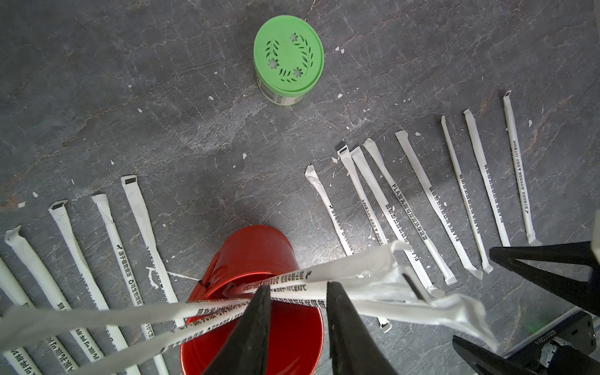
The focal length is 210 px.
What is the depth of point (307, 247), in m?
0.263
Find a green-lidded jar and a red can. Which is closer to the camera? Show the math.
Green-lidded jar: at (288, 61), depth ≈ 20.0 cm
Red can: at (259, 250), depth ≈ 17.6 cm
Comparison: 17.6 < 20.0
Answer: red can
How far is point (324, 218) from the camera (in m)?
0.266
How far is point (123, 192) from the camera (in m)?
0.220
